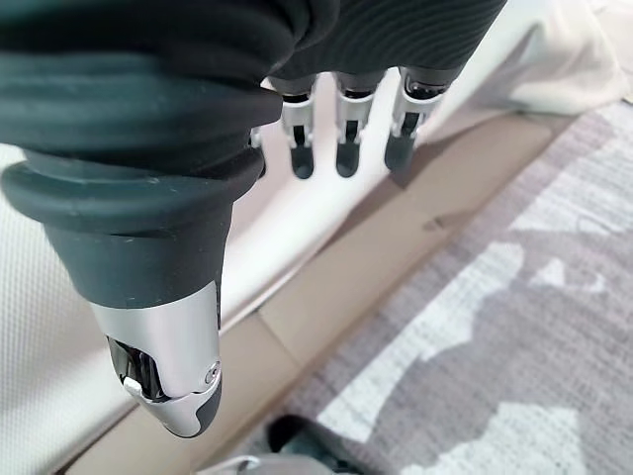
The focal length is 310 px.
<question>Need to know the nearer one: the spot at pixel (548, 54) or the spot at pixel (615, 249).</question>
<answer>spot at pixel (548, 54)</answer>
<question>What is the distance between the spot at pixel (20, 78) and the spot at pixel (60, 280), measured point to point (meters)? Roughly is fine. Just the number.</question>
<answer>0.21</answer>
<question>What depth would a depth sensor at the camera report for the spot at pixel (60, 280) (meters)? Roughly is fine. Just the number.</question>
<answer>0.21</answer>
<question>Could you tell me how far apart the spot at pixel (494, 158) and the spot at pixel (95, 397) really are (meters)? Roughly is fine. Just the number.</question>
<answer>0.52</answer>
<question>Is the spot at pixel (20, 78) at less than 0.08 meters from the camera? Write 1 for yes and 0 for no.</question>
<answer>1</answer>
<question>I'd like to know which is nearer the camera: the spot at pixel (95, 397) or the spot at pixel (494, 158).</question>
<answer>spot at pixel (95, 397)</answer>
